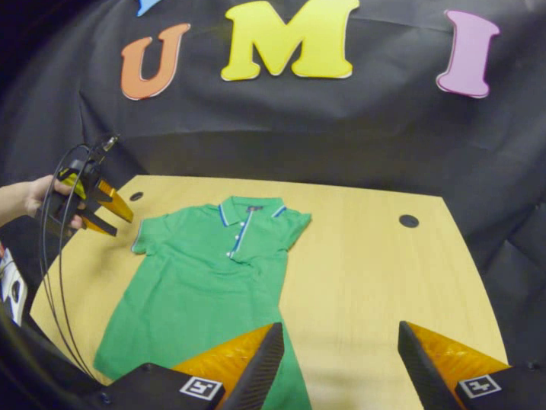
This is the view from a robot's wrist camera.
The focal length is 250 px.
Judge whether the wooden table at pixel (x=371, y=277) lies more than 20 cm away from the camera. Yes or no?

yes

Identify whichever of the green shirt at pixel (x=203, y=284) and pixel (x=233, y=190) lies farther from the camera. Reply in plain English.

Pixel (x=233, y=190) is the farther one.

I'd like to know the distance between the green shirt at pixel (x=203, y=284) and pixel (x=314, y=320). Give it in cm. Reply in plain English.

Just about 21.3 cm.

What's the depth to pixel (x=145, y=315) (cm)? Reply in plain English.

36.0 cm or so.

